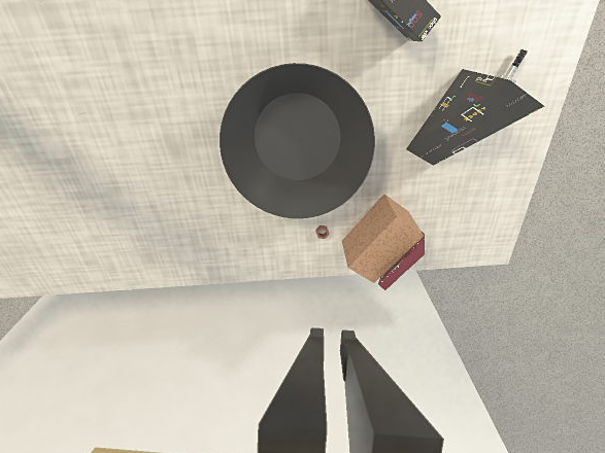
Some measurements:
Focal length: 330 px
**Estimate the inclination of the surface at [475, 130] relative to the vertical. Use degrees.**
46°

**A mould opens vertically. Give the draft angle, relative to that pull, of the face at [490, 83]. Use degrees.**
0°

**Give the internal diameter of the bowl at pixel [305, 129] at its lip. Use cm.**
16 centimetres

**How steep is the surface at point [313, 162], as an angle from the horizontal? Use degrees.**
0°

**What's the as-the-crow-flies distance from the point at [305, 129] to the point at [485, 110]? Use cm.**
18 centimetres

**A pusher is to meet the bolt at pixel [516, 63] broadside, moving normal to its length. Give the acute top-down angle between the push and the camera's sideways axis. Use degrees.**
21°

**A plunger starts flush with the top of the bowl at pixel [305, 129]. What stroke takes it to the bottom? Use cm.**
4 centimetres

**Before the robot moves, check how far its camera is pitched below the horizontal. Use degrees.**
60°

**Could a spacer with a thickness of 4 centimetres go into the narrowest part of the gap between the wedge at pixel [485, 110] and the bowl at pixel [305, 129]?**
Yes

